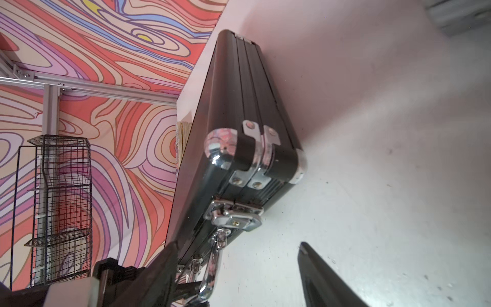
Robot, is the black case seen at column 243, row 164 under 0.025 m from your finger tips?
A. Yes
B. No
B. No
